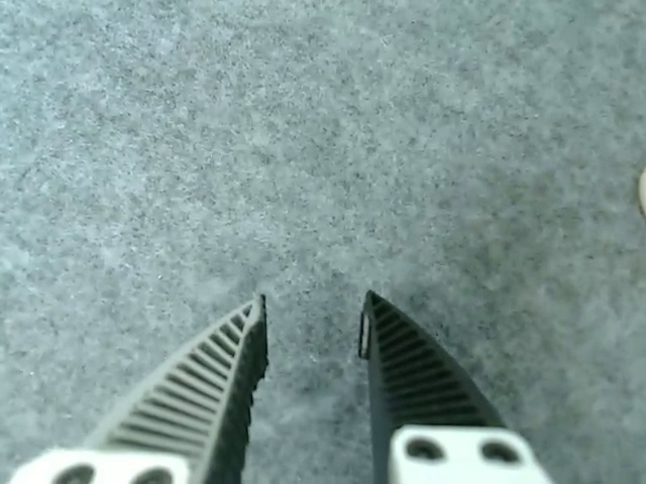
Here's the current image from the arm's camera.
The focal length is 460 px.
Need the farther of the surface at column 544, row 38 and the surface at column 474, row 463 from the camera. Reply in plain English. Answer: The surface at column 544, row 38 is farther.
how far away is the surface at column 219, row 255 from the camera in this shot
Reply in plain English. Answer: The camera is 14.5 cm from the surface at column 219, row 255.
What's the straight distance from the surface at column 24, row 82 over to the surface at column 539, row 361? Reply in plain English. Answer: Somewhere around 19.0 cm.
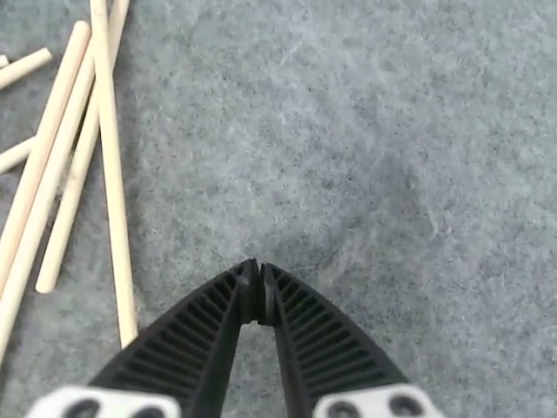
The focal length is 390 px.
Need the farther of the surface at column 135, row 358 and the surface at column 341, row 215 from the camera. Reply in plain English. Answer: The surface at column 341, row 215 is farther.
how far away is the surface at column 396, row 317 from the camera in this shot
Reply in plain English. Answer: The camera is 17.1 cm from the surface at column 396, row 317.
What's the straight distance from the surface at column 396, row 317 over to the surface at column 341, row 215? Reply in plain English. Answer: Somewhere around 5.0 cm.
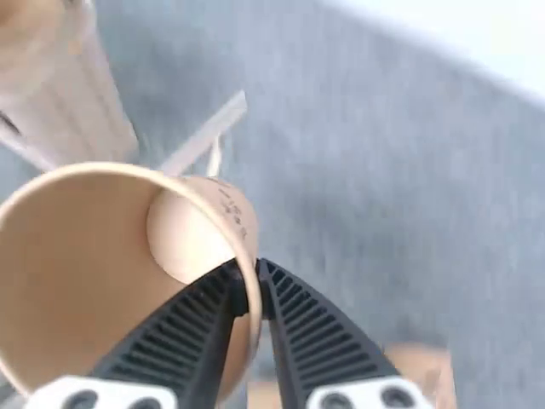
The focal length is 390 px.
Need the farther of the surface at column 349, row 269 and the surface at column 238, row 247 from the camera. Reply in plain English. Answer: The surface at column 349, row 269 is farther.
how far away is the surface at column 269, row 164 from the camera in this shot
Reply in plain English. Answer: The camera is 36.9 cm from the surface at column 269, row 164.
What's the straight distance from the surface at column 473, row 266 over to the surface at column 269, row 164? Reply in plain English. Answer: Somewhere around 22.0 cm.
